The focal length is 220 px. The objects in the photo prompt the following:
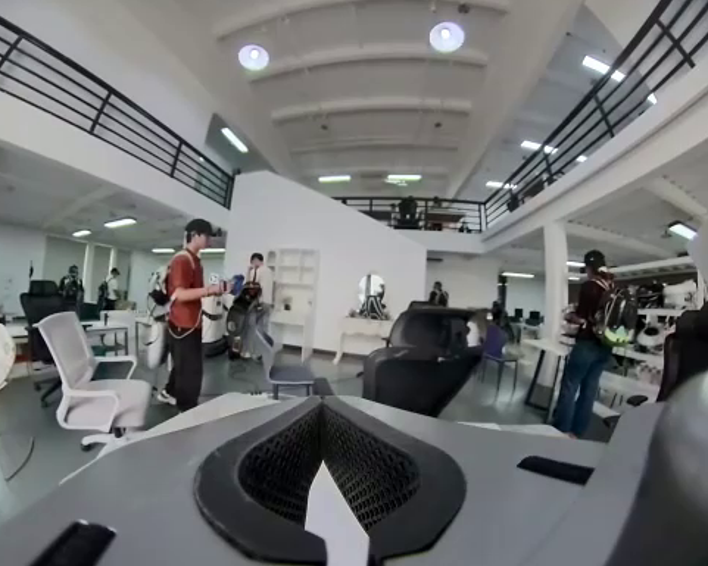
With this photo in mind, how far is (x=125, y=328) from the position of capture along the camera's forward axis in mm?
2023

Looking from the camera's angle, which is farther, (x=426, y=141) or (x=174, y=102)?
(x=426, y=141)

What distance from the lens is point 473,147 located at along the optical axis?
205.16 inches

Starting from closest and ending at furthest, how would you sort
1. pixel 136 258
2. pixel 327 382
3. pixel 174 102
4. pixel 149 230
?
pixel 327 382, pixel 174 102, pixel 149 230, pixel 136 258

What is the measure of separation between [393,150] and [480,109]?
288.9 centimetres

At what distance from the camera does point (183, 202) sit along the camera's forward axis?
2.928 m

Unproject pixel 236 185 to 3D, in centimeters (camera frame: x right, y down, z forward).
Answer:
(-243.4, -210.6, 408.6)

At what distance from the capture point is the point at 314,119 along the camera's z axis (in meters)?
5.342

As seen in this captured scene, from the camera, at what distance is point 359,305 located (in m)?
3.778

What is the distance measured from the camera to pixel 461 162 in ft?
20.017

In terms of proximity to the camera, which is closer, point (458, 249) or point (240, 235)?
point (240, 235)

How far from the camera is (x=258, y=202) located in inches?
157.07

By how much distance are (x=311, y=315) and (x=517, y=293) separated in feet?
21.925

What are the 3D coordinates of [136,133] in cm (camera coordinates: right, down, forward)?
(-297.9, -222.3, 189.5)

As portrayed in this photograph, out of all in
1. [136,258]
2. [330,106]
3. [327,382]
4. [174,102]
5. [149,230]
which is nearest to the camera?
[327,382]

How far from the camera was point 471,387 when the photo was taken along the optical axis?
2749 mm

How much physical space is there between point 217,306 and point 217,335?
1.496ft

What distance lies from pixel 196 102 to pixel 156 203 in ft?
7.459

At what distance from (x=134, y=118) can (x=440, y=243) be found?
621.4 centimetres

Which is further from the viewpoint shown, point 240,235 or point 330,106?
point 330,106

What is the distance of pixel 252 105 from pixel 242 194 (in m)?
2.739

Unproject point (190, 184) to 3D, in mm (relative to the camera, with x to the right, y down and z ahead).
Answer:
(-3028, -1933, 3333)

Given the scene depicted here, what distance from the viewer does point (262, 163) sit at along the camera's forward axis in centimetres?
590.9
